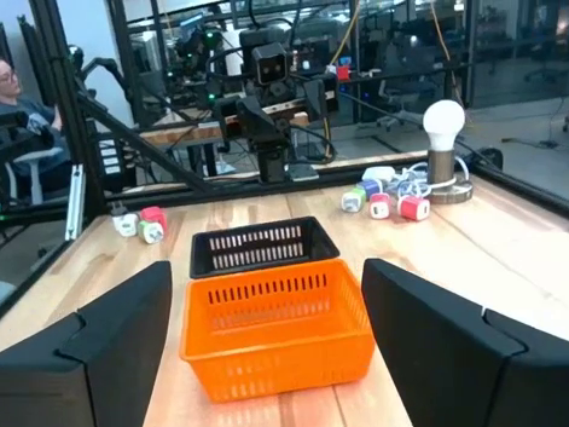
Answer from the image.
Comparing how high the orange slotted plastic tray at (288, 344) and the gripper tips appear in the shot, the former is lower.
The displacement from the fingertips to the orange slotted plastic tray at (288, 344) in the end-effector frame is 0.023m to the right, 0.126m down and 0.134m forward.
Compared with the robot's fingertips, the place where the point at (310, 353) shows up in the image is lower.
